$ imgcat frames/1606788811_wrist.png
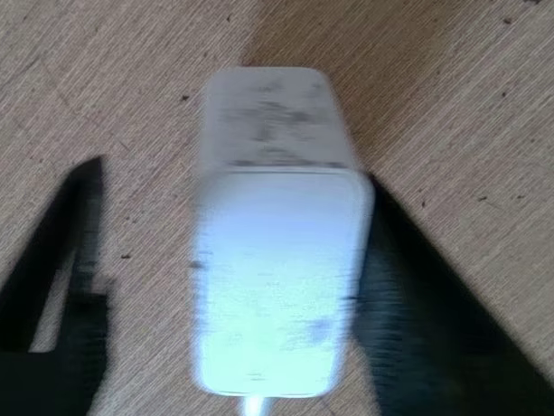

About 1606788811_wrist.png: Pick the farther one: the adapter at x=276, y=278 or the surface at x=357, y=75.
the surface at x=357, y=75

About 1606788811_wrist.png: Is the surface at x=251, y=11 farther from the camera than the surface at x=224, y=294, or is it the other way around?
the surface at x=251, y=11

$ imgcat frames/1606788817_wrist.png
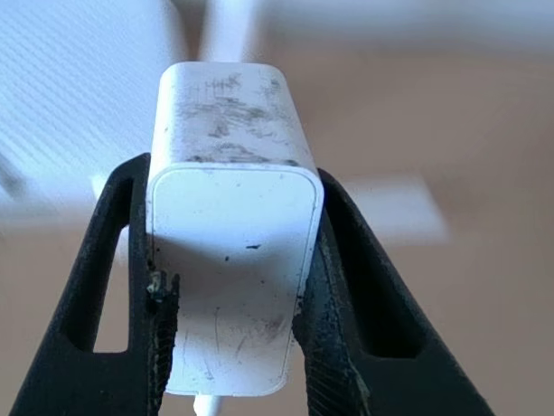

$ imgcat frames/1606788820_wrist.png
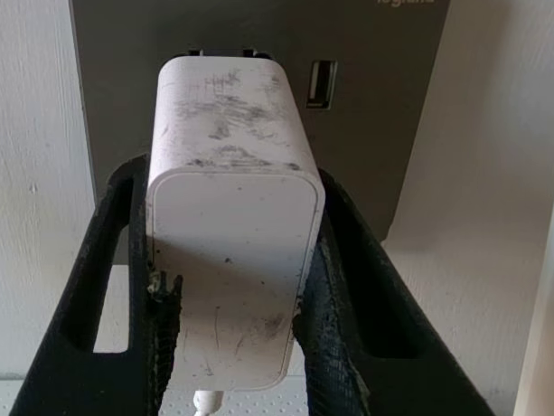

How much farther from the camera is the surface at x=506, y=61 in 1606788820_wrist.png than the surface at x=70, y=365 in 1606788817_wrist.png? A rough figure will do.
96 millimetres

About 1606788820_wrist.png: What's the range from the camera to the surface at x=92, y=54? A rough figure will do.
137 millimetres

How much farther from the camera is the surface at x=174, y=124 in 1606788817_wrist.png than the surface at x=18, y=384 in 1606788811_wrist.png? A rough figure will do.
33 millimetres

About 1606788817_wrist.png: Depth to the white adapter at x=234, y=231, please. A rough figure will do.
103 millimetres

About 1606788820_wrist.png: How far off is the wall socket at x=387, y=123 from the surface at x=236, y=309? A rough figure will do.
73 millimetres

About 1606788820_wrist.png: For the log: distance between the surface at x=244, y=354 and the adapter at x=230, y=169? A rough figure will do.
40 millimetres

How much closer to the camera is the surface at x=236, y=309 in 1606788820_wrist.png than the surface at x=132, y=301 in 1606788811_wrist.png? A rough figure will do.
52 millimetres

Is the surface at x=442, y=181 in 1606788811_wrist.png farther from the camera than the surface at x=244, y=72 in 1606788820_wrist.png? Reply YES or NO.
YES

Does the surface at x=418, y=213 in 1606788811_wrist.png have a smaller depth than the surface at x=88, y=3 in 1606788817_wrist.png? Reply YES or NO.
YES

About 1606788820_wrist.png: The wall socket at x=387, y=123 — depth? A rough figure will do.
158 millimetres

